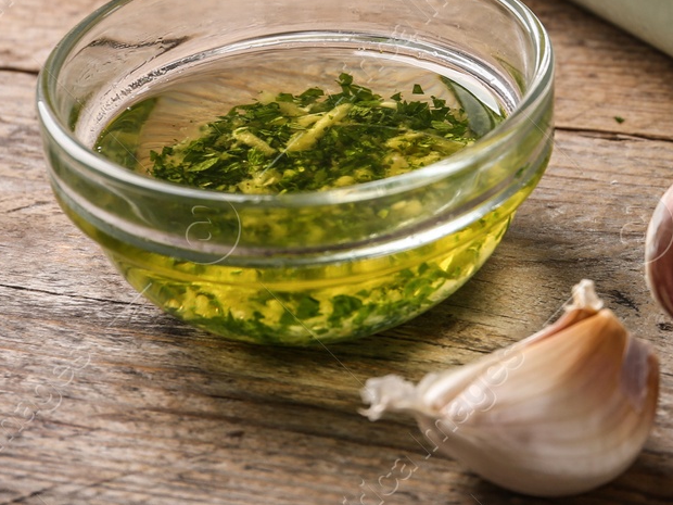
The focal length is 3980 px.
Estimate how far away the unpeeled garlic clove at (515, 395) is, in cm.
57.9
